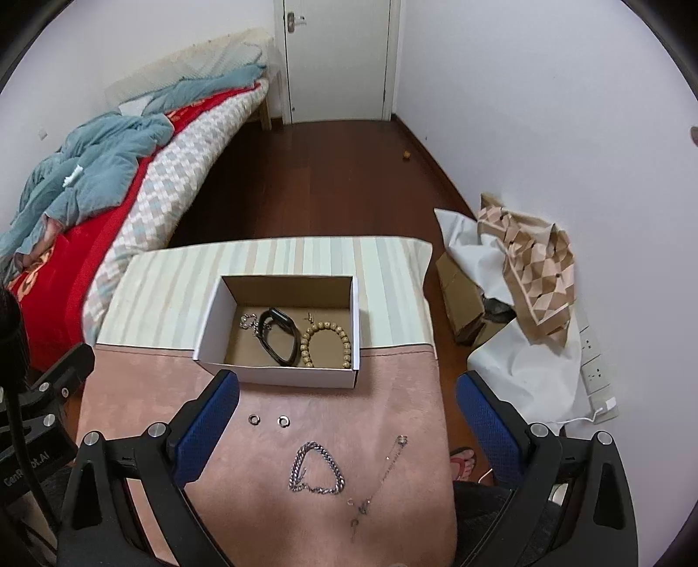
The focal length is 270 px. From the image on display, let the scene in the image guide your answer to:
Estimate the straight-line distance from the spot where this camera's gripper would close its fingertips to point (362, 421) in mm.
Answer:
197

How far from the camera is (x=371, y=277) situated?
16.26 inches

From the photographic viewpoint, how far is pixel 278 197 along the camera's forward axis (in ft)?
4.152

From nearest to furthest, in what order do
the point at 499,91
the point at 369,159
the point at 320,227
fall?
the point at 499,91 → the point at 320,227 → the point at 369,159

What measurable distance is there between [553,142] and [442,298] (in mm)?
671

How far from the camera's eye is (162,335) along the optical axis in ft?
1.131

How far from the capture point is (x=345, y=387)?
315mm

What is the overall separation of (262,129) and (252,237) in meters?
1.420

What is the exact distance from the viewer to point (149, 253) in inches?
17.56

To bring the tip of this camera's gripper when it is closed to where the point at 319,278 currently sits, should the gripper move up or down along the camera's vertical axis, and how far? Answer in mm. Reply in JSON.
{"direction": "up", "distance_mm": 59}

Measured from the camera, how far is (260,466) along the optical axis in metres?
0.256

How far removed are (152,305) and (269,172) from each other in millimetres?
1286

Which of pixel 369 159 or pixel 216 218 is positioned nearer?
pixel 216 218

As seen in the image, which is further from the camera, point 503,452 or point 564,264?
point 564,264

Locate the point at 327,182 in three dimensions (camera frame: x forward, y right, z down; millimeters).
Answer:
(1347, -102, -609)

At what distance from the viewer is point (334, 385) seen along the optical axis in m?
0.302

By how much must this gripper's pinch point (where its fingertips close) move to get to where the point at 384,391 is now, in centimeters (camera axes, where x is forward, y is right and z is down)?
(18.4, 4.4, 8.0)

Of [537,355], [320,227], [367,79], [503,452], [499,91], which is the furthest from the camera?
[367,79]

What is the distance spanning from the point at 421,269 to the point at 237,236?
90.5 centimetres

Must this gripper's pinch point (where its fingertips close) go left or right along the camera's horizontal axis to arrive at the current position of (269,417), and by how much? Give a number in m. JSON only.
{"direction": "left", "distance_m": 0.094}

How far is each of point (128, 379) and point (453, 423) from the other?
30.90 inches

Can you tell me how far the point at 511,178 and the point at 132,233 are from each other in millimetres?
1157

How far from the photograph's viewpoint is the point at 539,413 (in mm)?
492

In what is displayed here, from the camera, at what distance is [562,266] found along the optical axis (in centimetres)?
56.8

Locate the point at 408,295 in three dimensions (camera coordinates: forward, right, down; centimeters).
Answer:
(39.4, 9.1, -0.2)

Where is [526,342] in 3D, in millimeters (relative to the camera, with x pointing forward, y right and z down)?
(602, 484, 124)
